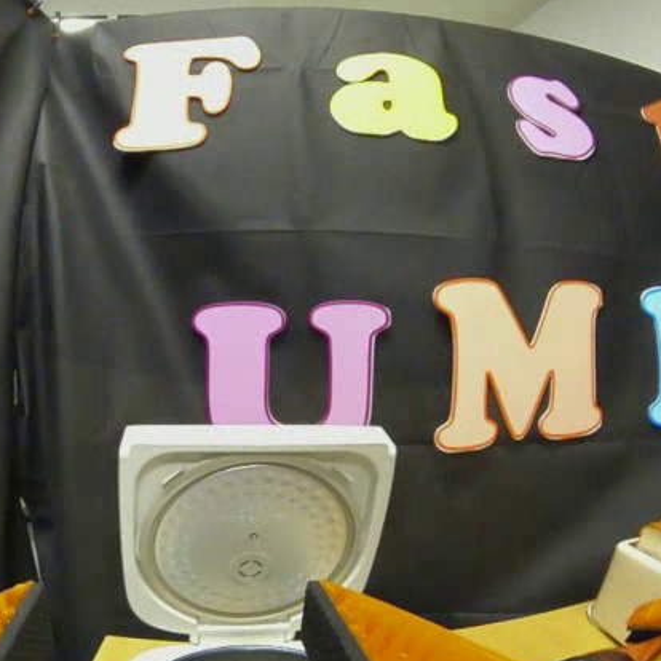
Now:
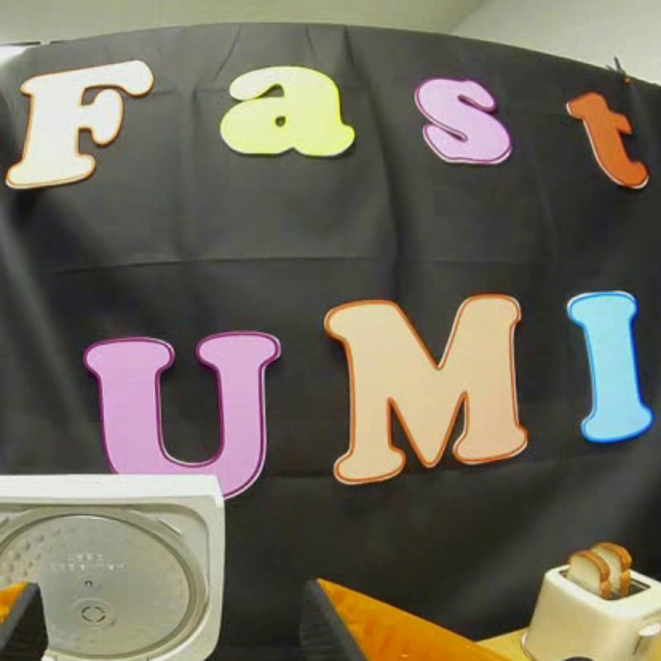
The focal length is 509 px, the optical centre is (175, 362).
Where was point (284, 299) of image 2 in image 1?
[392, 272]
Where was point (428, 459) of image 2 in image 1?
[517, 432]
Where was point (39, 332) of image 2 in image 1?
[147, 294]
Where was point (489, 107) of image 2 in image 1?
[573, 106]
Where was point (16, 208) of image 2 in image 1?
[123, 171]
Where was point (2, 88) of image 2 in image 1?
[103, 54]
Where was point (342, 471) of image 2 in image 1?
[442, 439]
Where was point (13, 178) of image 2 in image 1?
[121, 140]
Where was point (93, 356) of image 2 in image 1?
[202, 319]
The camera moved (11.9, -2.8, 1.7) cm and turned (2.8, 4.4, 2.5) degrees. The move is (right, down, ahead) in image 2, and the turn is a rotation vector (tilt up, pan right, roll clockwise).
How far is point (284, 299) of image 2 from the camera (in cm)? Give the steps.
In image 1: (392, 272)
Lens distortion: too large to triangulate
Depth ~ 77.8 cm
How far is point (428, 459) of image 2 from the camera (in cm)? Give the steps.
In image 1: (517, 432)
Lens distortion: too large to triangulate
Depth ~ 72.4 cm
